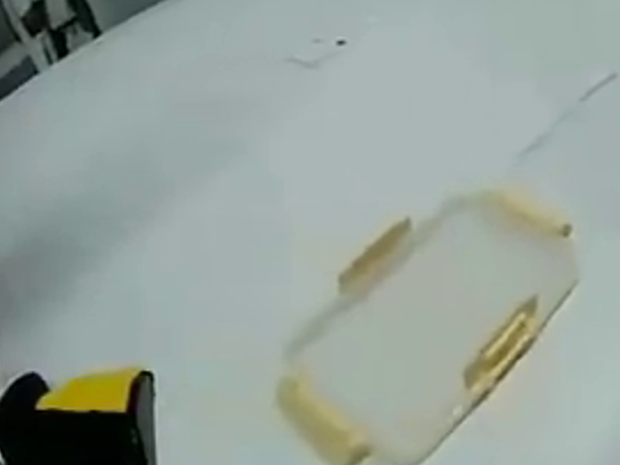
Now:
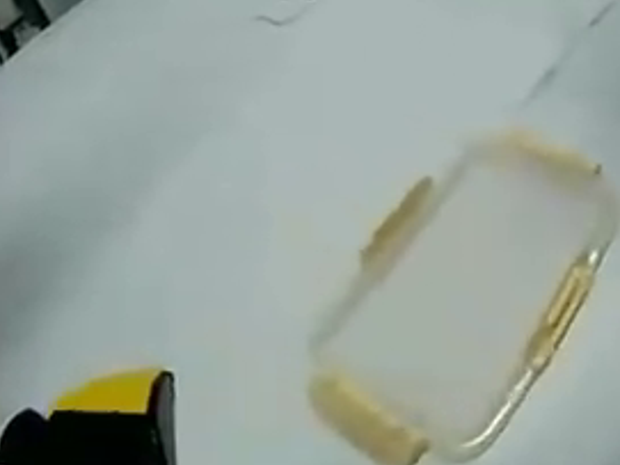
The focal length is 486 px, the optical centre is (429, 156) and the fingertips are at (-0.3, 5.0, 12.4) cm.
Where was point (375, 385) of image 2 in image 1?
[330, 393]
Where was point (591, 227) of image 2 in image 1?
[552, 280]
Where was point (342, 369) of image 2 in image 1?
[304, 375]
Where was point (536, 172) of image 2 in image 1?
[512, 226]
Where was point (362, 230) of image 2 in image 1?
[348, 258]
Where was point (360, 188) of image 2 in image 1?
[353, 222]
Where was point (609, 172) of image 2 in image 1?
[578, 234]
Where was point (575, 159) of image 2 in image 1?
[548, 219]
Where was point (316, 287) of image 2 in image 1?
[301, 300]
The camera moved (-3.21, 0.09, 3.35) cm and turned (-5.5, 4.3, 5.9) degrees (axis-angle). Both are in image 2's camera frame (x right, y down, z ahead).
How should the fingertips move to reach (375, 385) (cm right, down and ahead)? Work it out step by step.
Same point in image 1: (330, 393)
Lens distortion: significant, but it mostly cancels in the depth
With the camera's turn undone = (330, 393) rotated by (5.5, -4.3, -5.9) degrees = (319, 351)
Parallax in x = 319 - 375 = -56 px
Pixels from centre = 319 - 429 = -110 px
Depth = (focal length * move right - pixels from centre * move ahead) / parallax = (486 * (-3.21) - (-110) * 3.35) / (-56) = (-1560.06 - (-368.5)) / (-56) = -1191.56 / (-56) = 21.3 cm
Right of the camera ≈ -2.6 cm
Down from the camera ≈ 11.0 cm
Offset = (right, down, depth) - fingertips = (-2.6, 11.0, 21.3) - (-0.3, 5.0, 12.4) = (-2.3, 6.0, 8.9) cm
Between the fingers? no
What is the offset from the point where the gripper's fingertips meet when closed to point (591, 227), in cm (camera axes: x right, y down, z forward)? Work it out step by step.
Same point in image 1: (552, 280)
Lens distortion: small
With the camera's turn undone = (552, 280) rotated by (5.5, -4.3, -5.9) degrees = (521, 219)
Parallax in x = 521 - 591 = -70 px
Pixels from centre = 521 - 429 = 92 px
Depth = (focal length * move right - pixels from centre * move ahead) / parallax = (486 * (-3.21) - 92 * 3.35) / (-70) = (-1560.06 - 308.2) / (-70) = -1868.26 / (-70) = 26.7 cm
Right of the camera ≈ 9.3 cm
Down from the camera ≈ 4.1 cm
Offset = (right, down, depth) - fingertips = (9.3, 4.1, 26.7) - (-0.3, 5.0, 12.4) = (9.6, -0.9, 14.3) cm
Between the fingers? no
